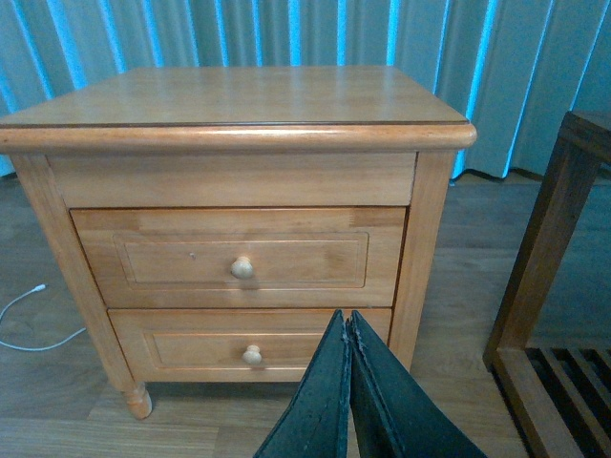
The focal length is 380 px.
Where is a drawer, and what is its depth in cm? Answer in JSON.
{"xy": [331, 258], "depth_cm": 45.4}
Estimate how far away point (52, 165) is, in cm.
38.6
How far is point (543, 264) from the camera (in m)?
0.602
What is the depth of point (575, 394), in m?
0.608
